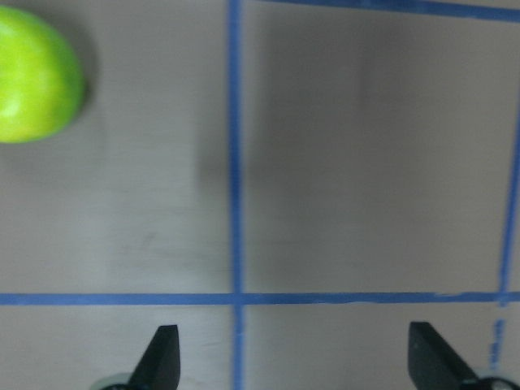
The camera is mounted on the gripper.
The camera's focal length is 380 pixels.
The side-to-side move that centers the gripper on the bright lime-green round apple is 156 millimetres to the left.
In image space, the end effector points at the bright lime-green round apple after moving up.
The estimated depth of the bright lime-green round apple from the camera is 244 millimetres.
